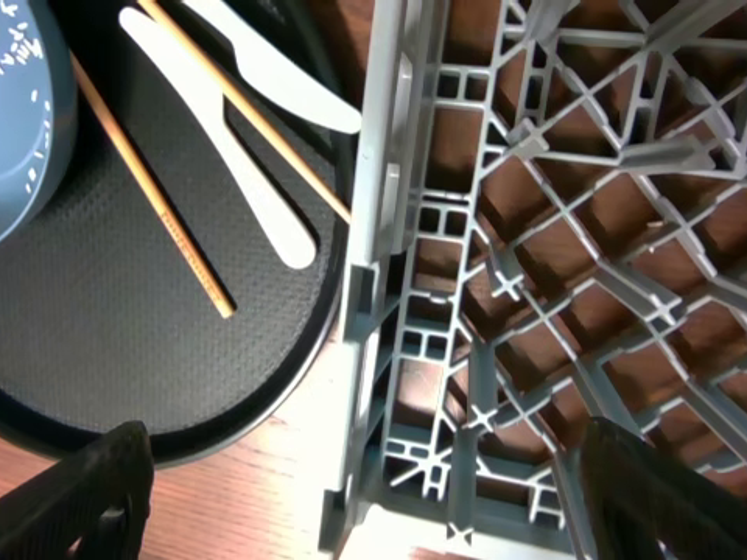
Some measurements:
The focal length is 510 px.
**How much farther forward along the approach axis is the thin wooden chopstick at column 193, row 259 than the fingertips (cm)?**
~20.7 centimeters

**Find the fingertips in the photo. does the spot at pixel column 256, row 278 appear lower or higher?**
higher

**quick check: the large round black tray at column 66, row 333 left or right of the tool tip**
left

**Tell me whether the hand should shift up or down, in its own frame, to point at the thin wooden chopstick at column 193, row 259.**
down

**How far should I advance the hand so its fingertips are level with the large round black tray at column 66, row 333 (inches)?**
~8.6 inches

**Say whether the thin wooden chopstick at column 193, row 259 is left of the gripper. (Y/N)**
Y

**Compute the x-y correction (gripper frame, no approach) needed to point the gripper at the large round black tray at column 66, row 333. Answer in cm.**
20.3 centimeters left and 10.4 centimeters down

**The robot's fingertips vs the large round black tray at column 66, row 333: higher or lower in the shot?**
lower

